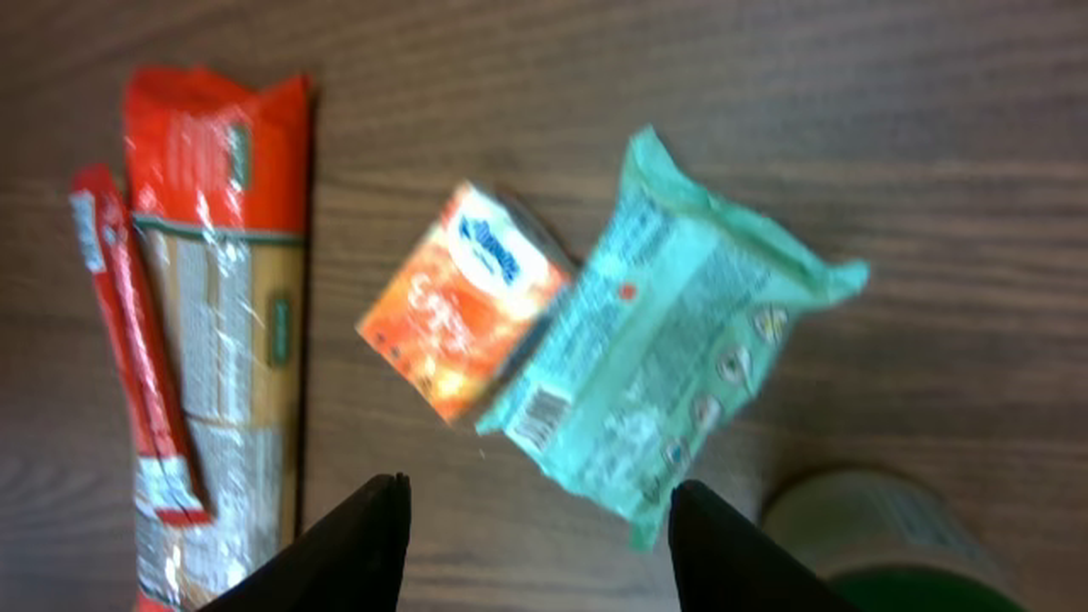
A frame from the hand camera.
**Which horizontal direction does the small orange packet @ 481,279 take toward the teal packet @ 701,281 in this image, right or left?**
right

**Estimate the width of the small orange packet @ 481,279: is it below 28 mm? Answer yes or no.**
no

